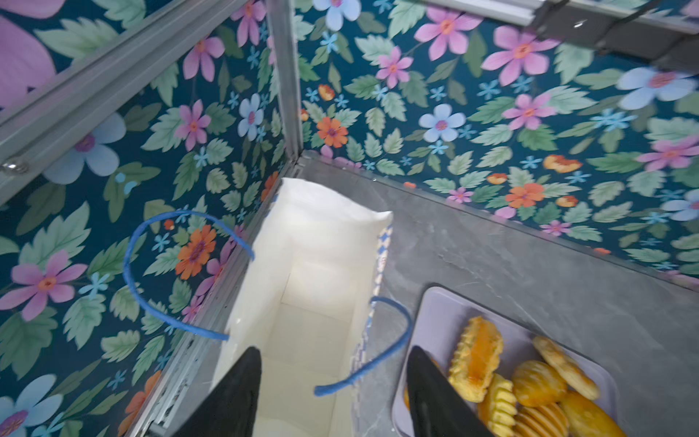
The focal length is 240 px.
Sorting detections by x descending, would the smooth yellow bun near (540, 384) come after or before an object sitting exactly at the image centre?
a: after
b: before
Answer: b
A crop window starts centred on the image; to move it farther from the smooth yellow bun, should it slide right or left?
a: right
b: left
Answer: b
